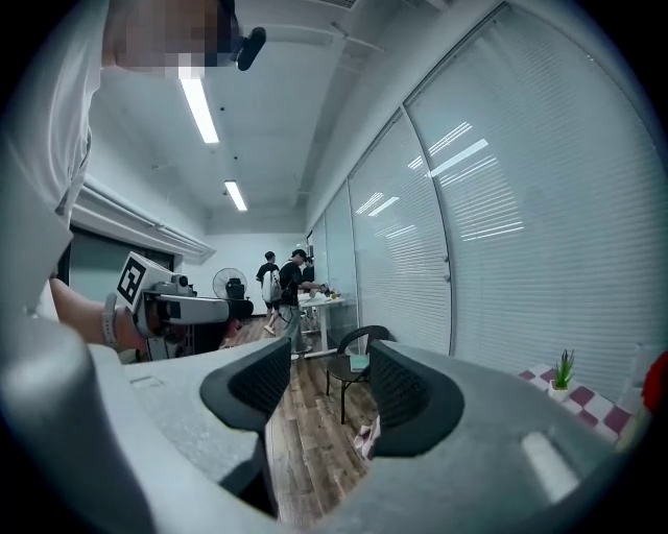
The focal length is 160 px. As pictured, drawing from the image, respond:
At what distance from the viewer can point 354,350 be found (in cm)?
187.2

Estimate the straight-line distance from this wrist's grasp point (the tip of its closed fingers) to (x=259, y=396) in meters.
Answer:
0.057

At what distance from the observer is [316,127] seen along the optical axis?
2.001 meters

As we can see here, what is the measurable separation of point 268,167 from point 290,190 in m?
0.942

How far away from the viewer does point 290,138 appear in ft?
6.932

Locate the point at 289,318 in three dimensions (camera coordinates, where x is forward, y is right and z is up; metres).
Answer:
(2.038, -0.570, -0.725)

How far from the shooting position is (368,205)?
1462 millimetres

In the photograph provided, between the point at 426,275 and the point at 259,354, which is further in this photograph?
the point at 426,275

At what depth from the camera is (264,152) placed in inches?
91.55

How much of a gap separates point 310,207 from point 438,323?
365.4cm

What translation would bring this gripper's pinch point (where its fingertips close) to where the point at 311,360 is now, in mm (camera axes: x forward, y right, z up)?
(1839, -267, -1242)

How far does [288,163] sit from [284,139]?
59.5cm

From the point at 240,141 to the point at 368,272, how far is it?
2.828 metres

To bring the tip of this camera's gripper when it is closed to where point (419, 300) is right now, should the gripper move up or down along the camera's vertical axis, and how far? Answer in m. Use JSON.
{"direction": "down", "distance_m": 0.181}

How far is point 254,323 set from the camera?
367.3cm

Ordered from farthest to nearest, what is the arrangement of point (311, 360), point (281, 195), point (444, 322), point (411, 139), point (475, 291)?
point (281, 195)
point (311, 360)
point (411, 139)
point (444, 322)
point (475, 291)

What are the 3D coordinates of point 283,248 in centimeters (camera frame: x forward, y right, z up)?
(425.7, -134.3, 46.1)

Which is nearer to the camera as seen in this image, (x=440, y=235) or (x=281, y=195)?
(x=440, y=235)

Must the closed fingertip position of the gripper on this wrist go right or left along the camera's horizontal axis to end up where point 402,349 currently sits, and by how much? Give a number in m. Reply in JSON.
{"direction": "right", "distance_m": 0.045}

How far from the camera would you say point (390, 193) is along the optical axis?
1.144 metres

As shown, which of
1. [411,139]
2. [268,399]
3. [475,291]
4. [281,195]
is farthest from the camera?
[281,195]

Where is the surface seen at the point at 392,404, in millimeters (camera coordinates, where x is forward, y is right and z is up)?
(65, 33, -74)

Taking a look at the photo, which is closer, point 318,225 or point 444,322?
point 444,322

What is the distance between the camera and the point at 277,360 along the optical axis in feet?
0.247

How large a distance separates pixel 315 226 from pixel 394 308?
9.149 feet

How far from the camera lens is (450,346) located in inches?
27.59

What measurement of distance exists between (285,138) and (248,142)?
0.613 m
